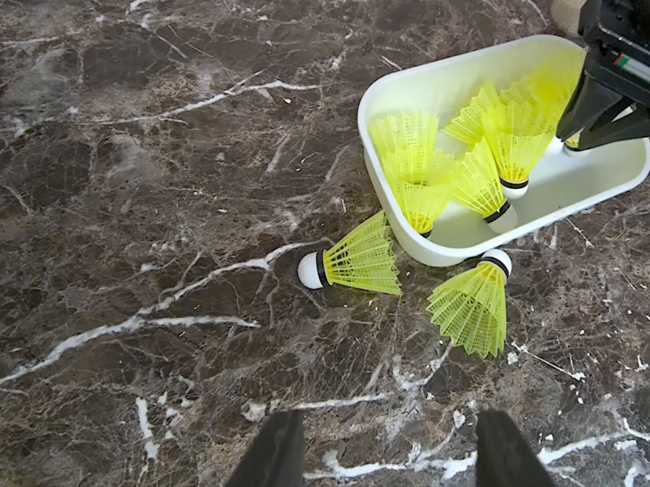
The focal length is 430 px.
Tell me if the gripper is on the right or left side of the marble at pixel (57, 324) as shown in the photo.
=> right
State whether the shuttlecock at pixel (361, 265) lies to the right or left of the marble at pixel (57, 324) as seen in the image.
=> right
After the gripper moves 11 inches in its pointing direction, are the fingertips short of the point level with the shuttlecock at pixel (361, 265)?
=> nope
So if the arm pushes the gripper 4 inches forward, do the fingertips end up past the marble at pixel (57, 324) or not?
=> nope
